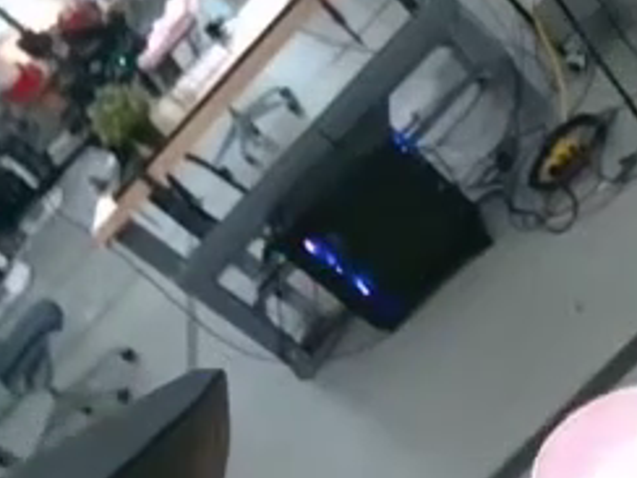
How far apart, point to point, are the spot at pixel (573, 265) and the spot at pixel (437, 160)?
[A] 0.7 m
[B] 0.4 m
[C] 0.3 m
[D] 1.2 m
Answer:
A
How far apart, point to point, are the spot at pixel (113, 359) and the spot at pixel (92, 359)?
[A] 0.2 m
[B] 0.1 m
[C] 0.3 m
[D] 0.4 m
Answer:
C
How far apart, point to point, are the spot at pixel (340, 270) and the spot at pixel (150, 440)?
[A] 1.4 m
[B] 4.3 m
[C] 2.4 m
Answer:
C
Range to the spot at pixel (92, 359)?
[A] 9.2 m
[B] 4.6 m
Answer:
B
From the camera, how far is the spot at pixel (559, 447)?
[A] 0.6 m
[B] 0.2 m
[C] 0.1 m
[D] 0.3 m
Answer:
D
From the camera's point of view, is the spot at pixel (437, 160) more than 6 m away?
[A] Yes
[B] No
Answer:
B
